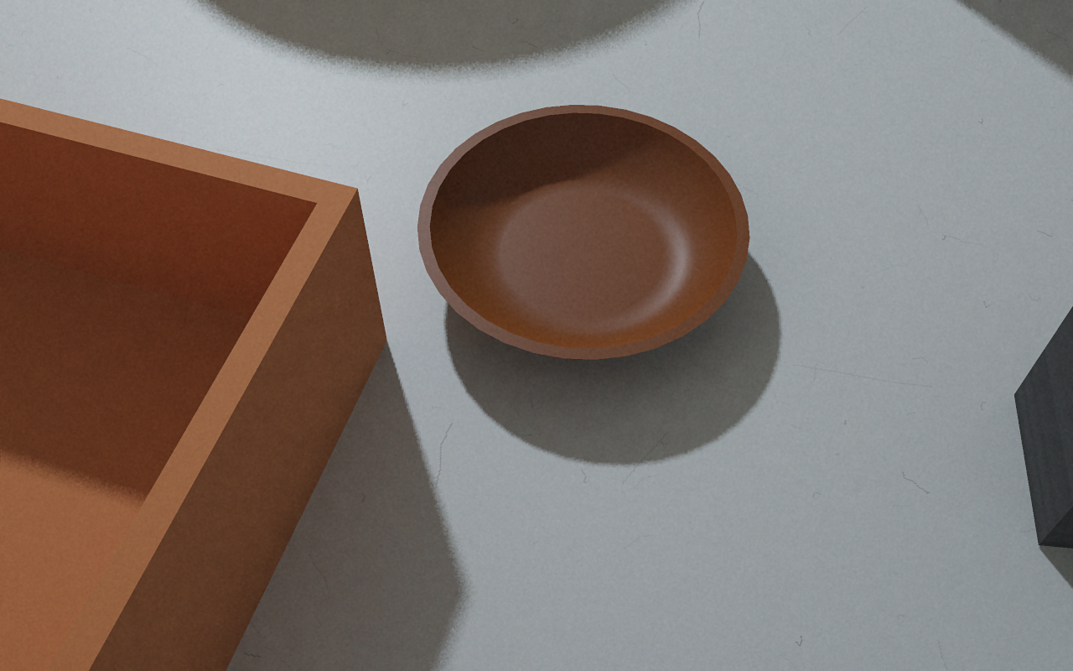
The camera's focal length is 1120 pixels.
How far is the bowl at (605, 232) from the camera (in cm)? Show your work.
True span: about 7.9 cm
Endpoints: (417, 232), (749, 232)
Span in the image = 749 - 417 = 332 px
Depth = focal length * true span / span in the image = 1120 * 7.9 / 332 = 26.7 cm
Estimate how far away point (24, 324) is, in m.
0.268
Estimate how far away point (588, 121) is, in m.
0.291
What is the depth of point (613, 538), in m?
0.240
